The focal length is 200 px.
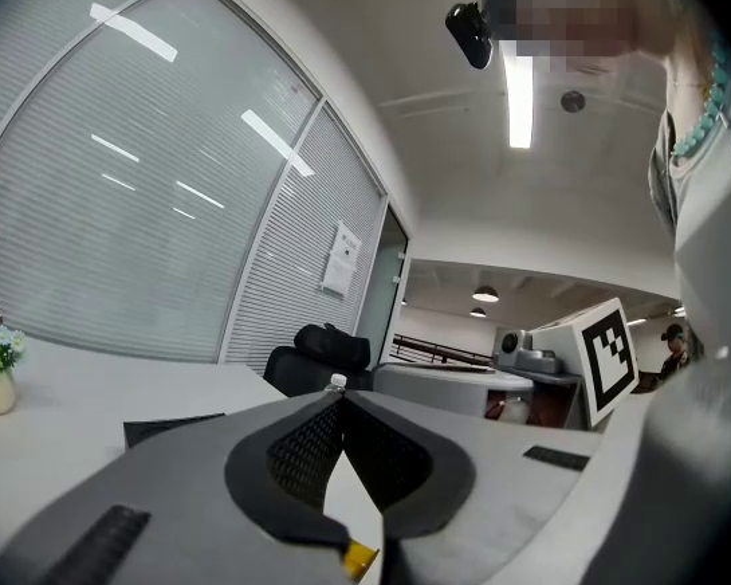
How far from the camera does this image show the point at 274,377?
80.5 centimetres

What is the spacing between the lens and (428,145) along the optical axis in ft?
7.48

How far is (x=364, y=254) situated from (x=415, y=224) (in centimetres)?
146.4

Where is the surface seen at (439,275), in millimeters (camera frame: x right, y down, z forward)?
(1614, -361, 4321)

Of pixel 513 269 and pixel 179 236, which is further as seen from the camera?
pixel 513 269

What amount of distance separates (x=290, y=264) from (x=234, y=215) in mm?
414

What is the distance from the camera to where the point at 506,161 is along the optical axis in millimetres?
2138

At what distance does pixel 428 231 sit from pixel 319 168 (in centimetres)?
211.9

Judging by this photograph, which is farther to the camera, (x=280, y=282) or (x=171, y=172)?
(x=280, y=282)

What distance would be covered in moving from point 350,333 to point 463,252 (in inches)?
74.21

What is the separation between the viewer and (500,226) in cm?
242.0

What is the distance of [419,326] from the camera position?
14.876 feet

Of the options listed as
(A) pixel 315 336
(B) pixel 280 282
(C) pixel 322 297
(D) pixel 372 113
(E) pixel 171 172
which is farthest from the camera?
(D) pixel 372 113

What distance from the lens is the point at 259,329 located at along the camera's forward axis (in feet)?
3.12

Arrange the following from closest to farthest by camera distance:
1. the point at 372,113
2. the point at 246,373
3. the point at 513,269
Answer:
the point at 246,373 → the point at 372,113 → the point at 513,269

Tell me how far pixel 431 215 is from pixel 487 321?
2787 mm

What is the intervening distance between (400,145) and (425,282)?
2901 millimetres

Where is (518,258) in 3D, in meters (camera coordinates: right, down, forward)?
(1.938, -0.418, 2.249)

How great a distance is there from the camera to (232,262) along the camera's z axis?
30.73 inches

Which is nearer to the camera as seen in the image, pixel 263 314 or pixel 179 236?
pixel 179 236

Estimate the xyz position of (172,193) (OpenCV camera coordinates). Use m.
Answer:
(-0.700, -0.366, 0.500)

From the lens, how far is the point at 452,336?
432.2cm

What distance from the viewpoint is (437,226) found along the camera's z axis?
2834 mm
